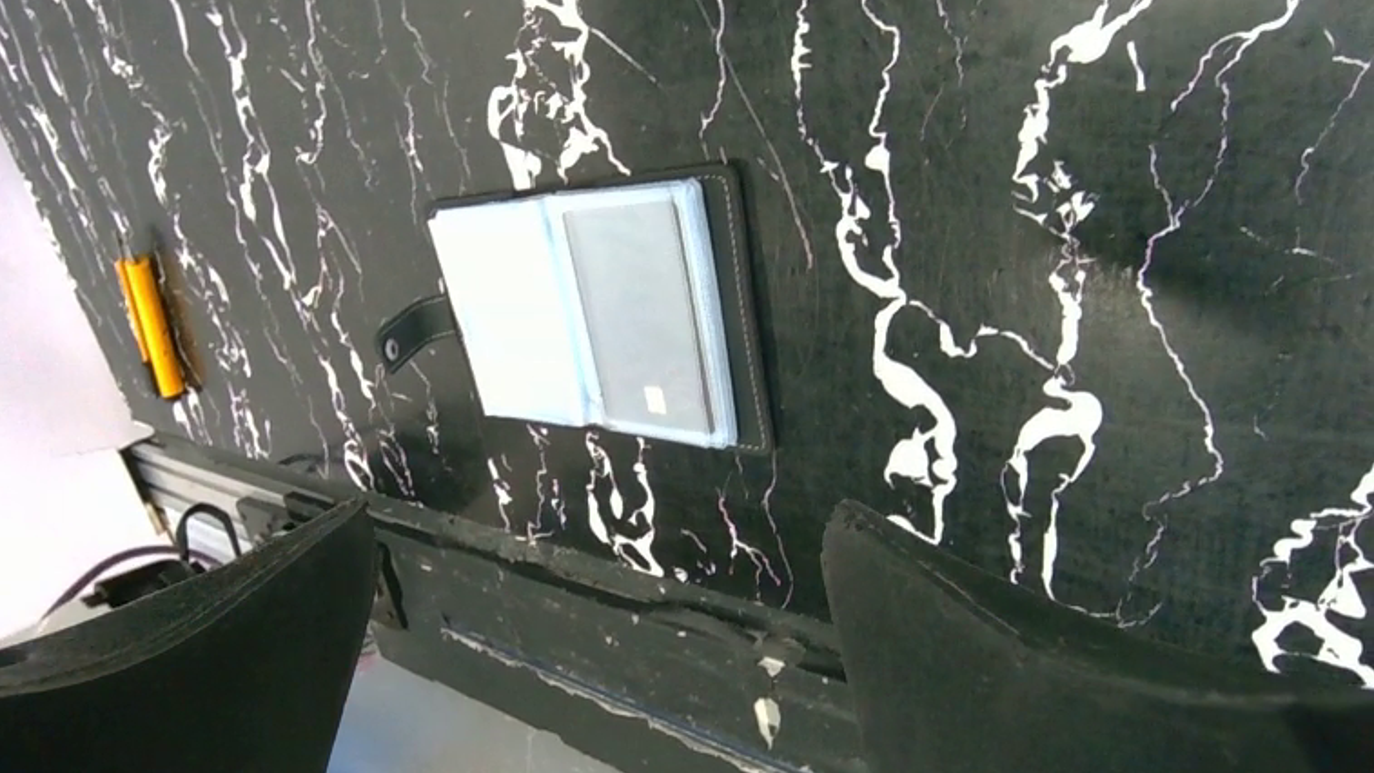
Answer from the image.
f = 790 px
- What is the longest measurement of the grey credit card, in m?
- ~0.084m
